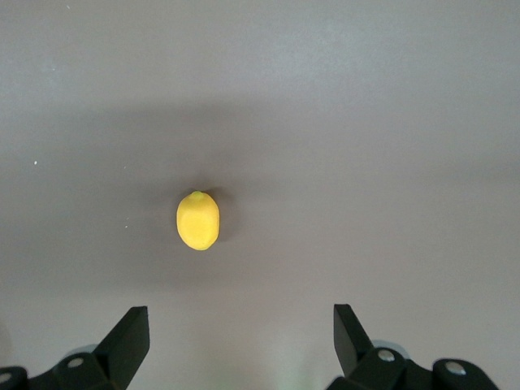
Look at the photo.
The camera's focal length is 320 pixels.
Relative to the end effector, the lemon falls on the left.
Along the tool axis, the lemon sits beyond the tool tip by 0.284 m.
